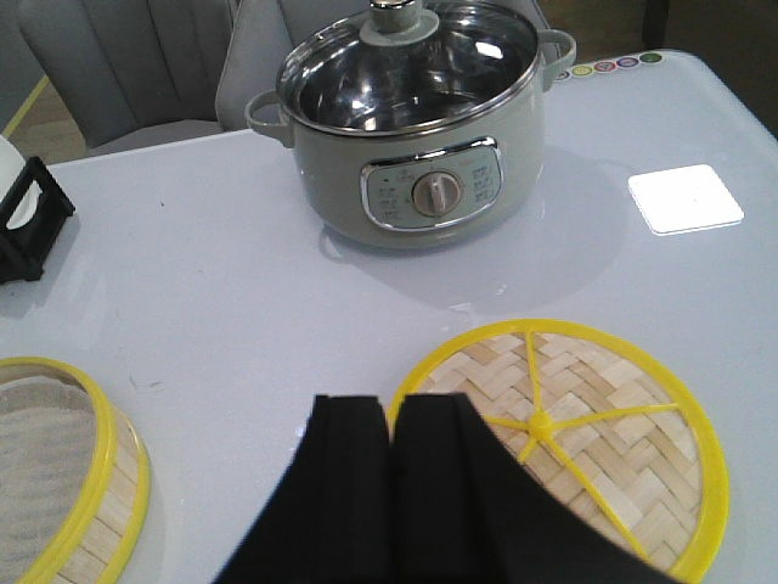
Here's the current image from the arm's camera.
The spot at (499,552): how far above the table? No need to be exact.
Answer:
32 centimeters
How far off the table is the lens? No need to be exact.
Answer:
40 centimeters
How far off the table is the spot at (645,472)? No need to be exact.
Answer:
3 centimeters
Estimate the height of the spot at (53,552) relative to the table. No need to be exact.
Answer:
7 centimeters
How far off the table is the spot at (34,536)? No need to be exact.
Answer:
3 centimeters
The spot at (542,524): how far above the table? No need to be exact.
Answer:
32 centimeters
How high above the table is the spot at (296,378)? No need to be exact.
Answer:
0 centimeters
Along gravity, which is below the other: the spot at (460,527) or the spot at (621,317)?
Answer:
the spot at (621,317)
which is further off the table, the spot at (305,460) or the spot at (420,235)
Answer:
the spot at (305,460)
